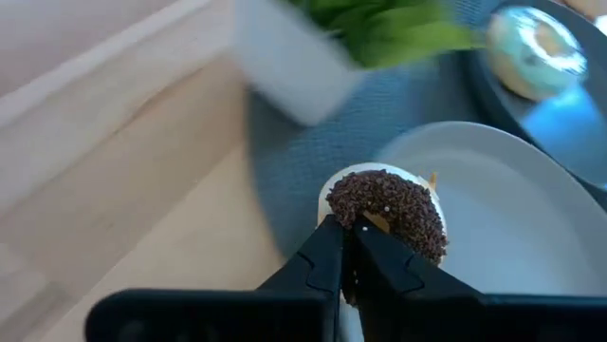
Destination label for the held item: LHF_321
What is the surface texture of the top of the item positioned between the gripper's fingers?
The top has a rough, grainy texture made up of many small dark brown pieces.
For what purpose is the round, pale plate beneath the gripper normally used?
Holding or serving food
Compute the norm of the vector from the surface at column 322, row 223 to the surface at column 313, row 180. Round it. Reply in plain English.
Going straight from the surface at column 322, row 223 to the surface at column 313, row 180 covers 0.08 meters.
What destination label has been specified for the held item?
LHF_321
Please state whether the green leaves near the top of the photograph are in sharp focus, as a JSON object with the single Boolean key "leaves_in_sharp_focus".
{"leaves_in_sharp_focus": false}
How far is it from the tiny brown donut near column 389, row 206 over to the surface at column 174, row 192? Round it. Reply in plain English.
The direct distance between the tiny brown donut near column 389, row 206 and the surface at column 174, row 192 works out to 0.10 meters.
